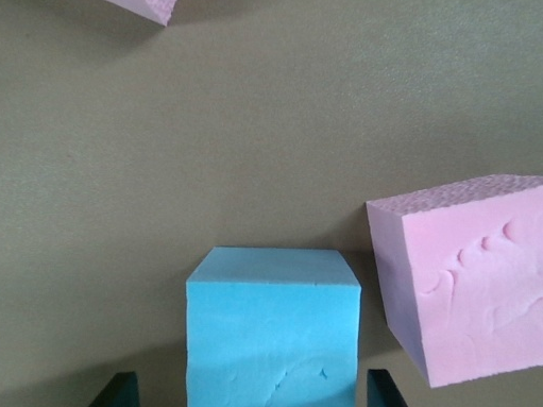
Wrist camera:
Q: Move the end effector until it points at the light blue block — how far in each direction, sideways and vertical? Tell me briefly.
A: Adjust 0.7 cm to the right and 2.2 cm up.
